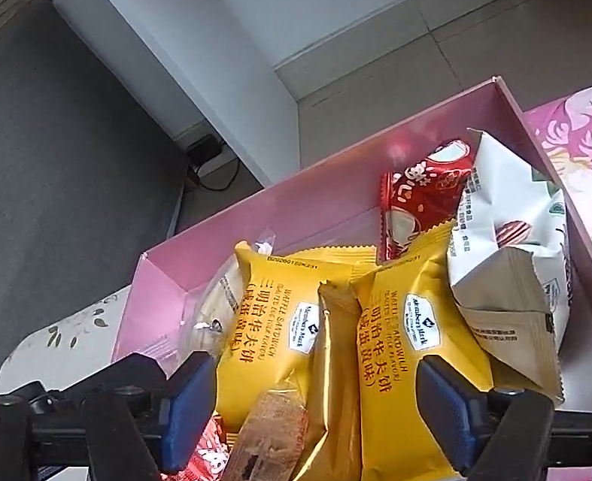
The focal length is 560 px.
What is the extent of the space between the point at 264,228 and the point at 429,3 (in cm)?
91.0

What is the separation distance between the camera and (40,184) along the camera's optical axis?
75.7 cm

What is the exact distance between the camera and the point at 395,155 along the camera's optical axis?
307 millimetres

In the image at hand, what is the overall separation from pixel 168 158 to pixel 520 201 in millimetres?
992

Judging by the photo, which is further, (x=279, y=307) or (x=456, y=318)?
(x=279, y=307)

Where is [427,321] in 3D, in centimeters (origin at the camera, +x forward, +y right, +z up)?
(20.2, 4.9, -3.0)

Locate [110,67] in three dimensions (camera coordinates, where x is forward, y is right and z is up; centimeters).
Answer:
(107.5, -38.6, 35.6)

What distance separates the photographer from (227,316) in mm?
263

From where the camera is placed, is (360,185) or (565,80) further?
(565,80)

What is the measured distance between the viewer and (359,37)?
1.113 metres

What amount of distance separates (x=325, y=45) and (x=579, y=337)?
1.026 meters

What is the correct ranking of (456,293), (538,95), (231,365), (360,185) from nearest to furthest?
(456,293) → (231,365) → (360,185) → (538,95)

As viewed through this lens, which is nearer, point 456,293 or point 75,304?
point 456,293

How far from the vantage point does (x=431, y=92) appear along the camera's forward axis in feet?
3.149

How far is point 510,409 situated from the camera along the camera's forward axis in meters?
0.088

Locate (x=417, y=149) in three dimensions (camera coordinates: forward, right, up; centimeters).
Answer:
(30.2, 6.7, 5.0)

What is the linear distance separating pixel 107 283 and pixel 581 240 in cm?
74.1

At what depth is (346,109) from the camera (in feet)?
3.541

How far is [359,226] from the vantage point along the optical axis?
327 mm

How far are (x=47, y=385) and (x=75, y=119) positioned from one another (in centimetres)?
59.4

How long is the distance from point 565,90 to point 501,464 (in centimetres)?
84.7

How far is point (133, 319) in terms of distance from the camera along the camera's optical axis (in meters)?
0.333

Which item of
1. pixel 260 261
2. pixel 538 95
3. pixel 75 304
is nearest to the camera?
pixel 260 261
